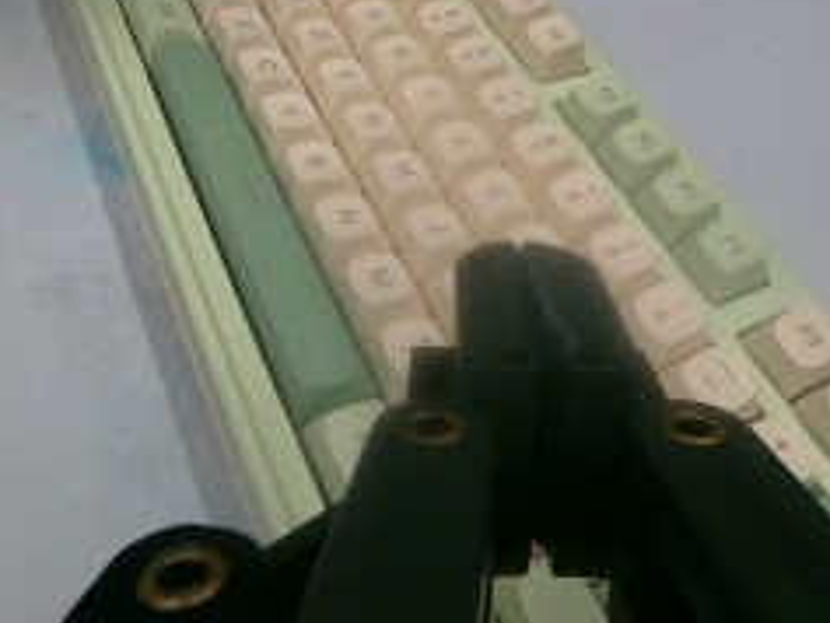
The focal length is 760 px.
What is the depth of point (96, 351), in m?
0.177
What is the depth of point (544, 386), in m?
0.081
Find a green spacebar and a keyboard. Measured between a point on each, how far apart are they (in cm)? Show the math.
Green spacebar: pixel (313, 355), depth ≈ 15.6 cm
Keyboard: pixel (379, 117), depth ≈ 20.0 cm
Offset in the image plane ≈ 5.9 cm
Depth offset = 20.0 - 15.6 = 4.4 cm
Total distance = sqrt(offset in the image plane^2 + depth offset^2) = sqrt(5.9^2 + 4.4^2) = 7.4 cm
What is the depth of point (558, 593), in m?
0.131
